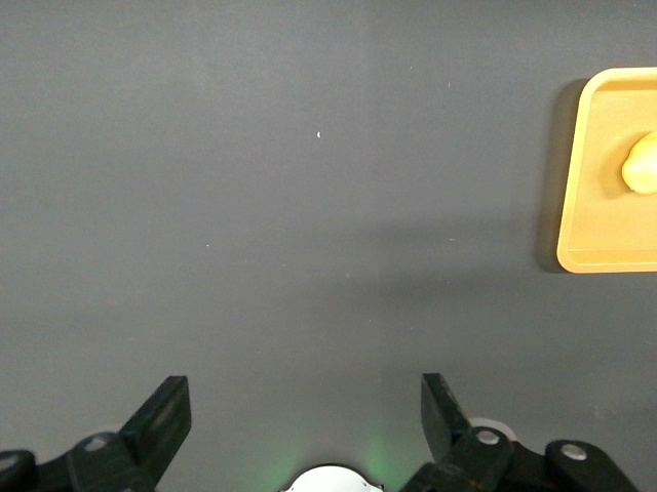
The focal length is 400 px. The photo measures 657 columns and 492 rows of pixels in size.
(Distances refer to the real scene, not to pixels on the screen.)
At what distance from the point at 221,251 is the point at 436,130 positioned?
1.117ft

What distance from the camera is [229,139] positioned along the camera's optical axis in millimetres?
525

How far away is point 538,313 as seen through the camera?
601 millimetres

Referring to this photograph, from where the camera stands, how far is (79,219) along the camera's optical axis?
0.56 m

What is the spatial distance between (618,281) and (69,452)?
0.69m

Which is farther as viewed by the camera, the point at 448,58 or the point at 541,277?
the point at 541,277

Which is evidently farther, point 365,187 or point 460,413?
point 365,187

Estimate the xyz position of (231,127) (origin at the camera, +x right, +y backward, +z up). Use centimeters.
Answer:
(-13.1, -52.1, 16.1)

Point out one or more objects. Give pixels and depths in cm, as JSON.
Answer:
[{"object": "potato", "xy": [641, 163], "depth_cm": 50.7}, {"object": "tray", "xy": [590, 173], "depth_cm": 53.7}]

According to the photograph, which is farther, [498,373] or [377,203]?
[498,373]

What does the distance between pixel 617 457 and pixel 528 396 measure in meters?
0.21

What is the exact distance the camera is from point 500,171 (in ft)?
1.77

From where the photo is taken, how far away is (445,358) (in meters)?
0.62

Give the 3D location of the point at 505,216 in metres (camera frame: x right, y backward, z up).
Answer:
(0.244, -0.557, 0.047)

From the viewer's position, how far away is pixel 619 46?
0.49 m

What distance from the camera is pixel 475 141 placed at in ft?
1.73

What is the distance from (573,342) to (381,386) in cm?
30.8

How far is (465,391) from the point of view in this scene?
640 mm
